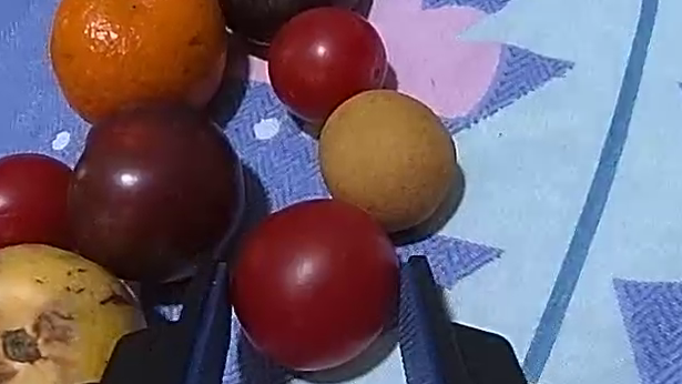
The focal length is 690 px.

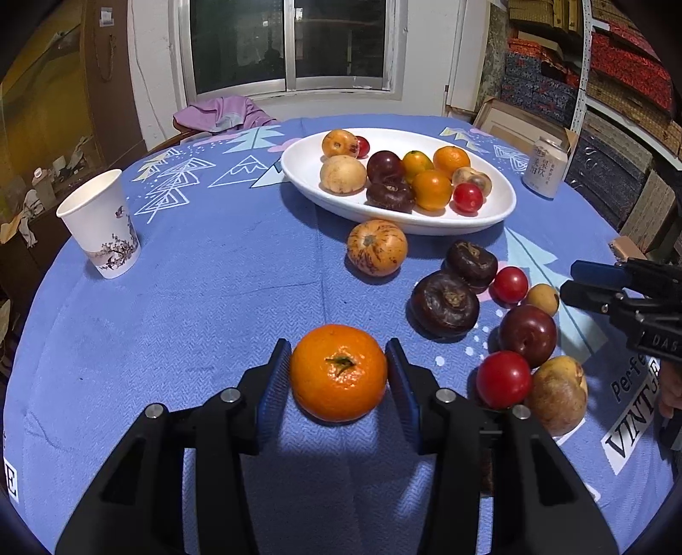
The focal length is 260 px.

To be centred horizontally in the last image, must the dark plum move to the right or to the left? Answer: left
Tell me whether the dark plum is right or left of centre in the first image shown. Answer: left
